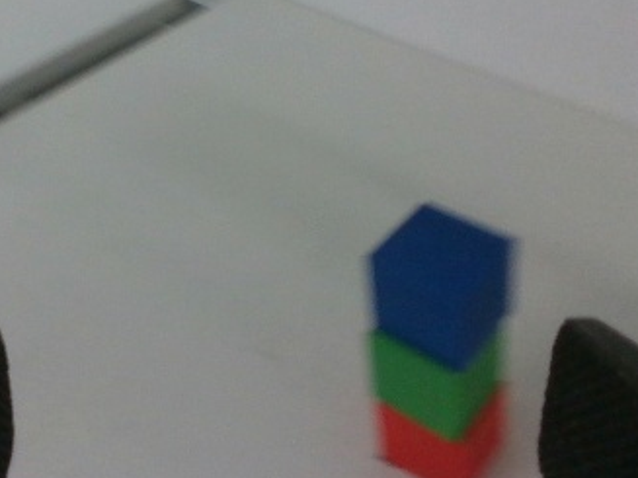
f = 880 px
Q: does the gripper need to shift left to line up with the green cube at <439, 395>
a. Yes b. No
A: b.
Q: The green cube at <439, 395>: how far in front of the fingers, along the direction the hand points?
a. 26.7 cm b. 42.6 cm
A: a.
